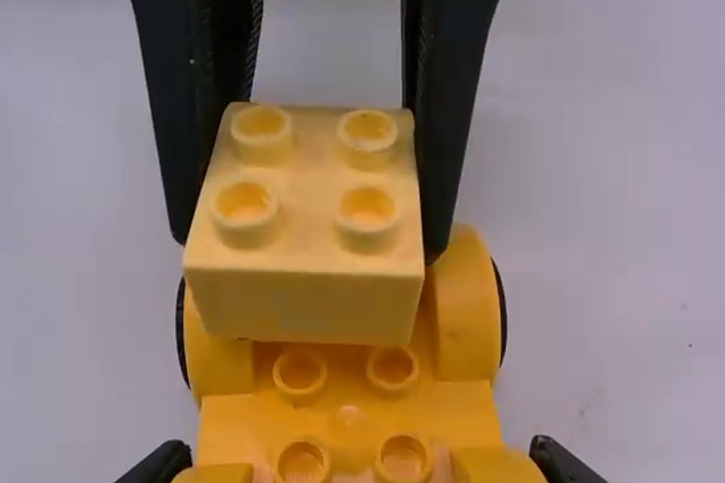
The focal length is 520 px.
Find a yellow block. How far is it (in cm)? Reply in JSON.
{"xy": [303, 251], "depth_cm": 7.2}
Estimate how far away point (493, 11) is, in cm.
7.4
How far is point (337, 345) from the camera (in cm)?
9.5
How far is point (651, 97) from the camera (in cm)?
19.1
